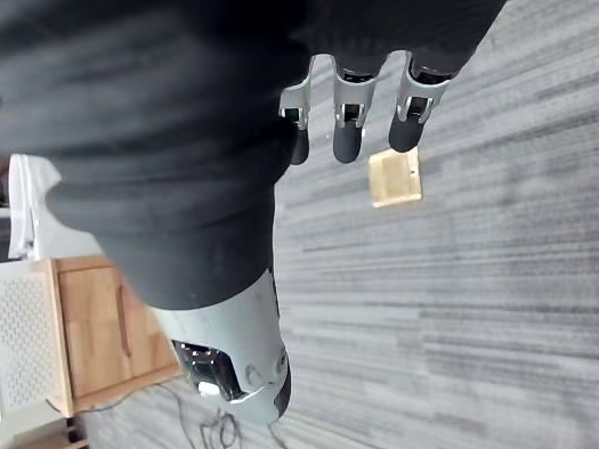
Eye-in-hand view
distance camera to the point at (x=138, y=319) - 106.6 cm
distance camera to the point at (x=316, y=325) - 84.9 cm
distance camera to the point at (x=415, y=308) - 66.3 cm
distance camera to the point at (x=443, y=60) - 9.7 cm
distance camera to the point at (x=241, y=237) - 6.4 cm
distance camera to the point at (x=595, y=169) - 47.3 cm
